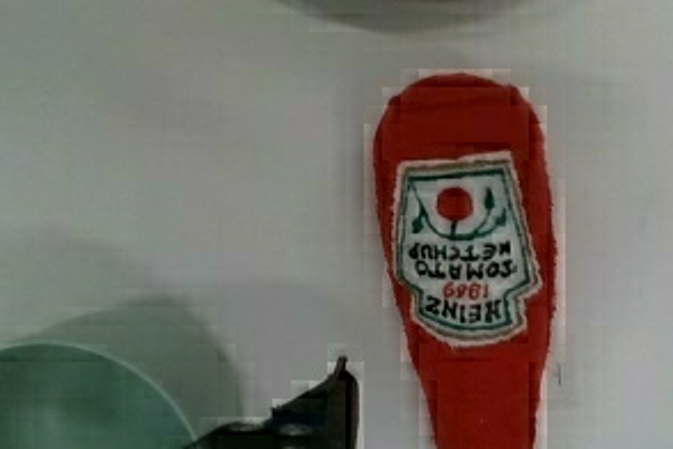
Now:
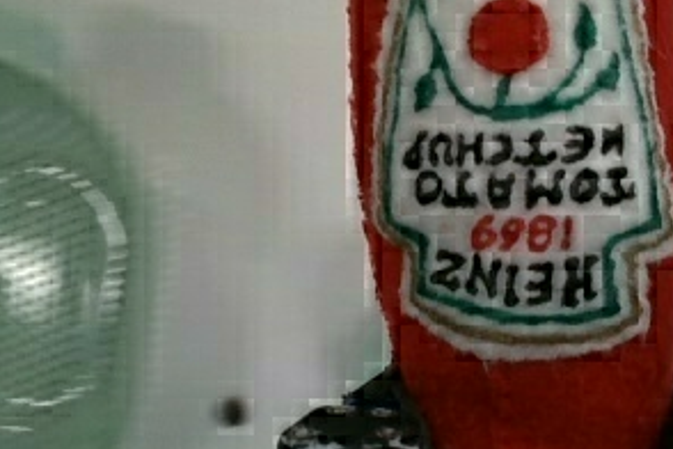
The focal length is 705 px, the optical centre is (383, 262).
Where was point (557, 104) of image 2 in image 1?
moved
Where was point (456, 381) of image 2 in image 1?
moved
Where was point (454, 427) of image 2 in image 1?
moved
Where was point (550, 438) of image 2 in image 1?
moved
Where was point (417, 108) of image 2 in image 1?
moved
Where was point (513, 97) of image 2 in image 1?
moved
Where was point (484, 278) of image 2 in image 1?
moved
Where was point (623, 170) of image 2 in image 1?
moved
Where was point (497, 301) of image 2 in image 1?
moved
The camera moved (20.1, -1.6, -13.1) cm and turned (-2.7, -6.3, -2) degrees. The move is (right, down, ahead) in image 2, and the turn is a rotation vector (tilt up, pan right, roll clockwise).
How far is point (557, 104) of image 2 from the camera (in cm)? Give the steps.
Match in image 1: it moved, so can't triangulate
Depth by eye ~ 12.1 cm
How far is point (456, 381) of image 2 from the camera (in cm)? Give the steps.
Match in image 1: it moved, so can't triangulate
Depth by eye ~ 12.9 cm
